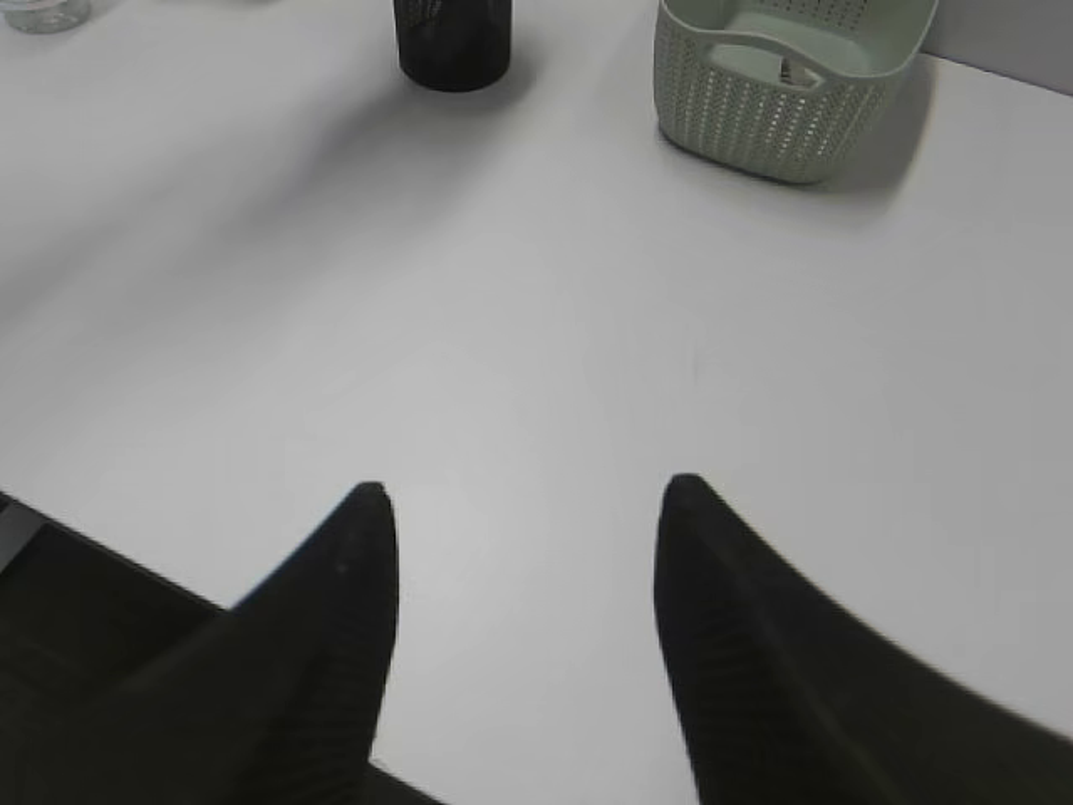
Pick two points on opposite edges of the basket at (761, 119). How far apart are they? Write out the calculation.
Physical size ≈ 13.9 cm
Edges: (654, 92), (901, 92)
Size in the image = 901 - 654 = 247 px
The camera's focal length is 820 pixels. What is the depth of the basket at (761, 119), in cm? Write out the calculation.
Distance from the camera = focal length × physical size / size in the image = 820 × 13.9 / 247 = 46.1 cm
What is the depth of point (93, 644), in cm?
103.1
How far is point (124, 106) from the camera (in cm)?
53.0
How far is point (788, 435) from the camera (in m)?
0.409
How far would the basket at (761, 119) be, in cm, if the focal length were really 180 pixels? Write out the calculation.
Distance from the camera = focal length × physical size / size in the image = 180 × 13.9 / 247 = 10.1 cm
